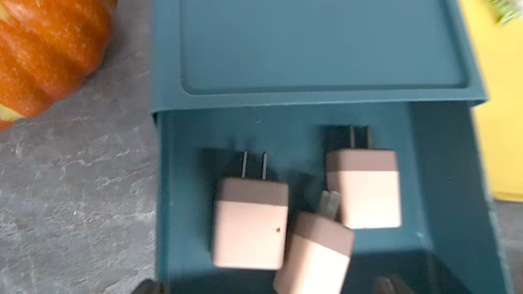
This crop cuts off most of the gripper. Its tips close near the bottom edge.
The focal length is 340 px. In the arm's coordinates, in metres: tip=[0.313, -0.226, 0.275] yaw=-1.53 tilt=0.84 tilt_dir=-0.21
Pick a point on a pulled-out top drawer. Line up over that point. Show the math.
Pulled-out top drawer: pixel (454, 192)
Going straight down, the gripper lands at: (221, 262)
Error right in the picture ~ 0.148 m
Error up in the picture ~ 0.037 m
Picture right, in the arm's axes = (cos(yaw), sin(yaw)) = (cos(-1.53), sin(-1.53)) = (0.041, -0.999)
Picture up, in the arm's axes = (-sin(yaw), cos(yaw)) = (0.999, 0.041)
Move = error right * picture right + error up * picture up = 0.148 * (0.041, -0.999) + 0.037 * (0.999, 0.041) = (0.043, -0.146) m
Target = tip + move = (0.313, -0.226) + (0.043, -0.146) = (0.356, -0.372) m
Length of the move = sqrt(0.043**2 + (-0.146)**2) = 0.152 m
Already lined up (within 0.02 m)? 0.152 >= 0.02, so no
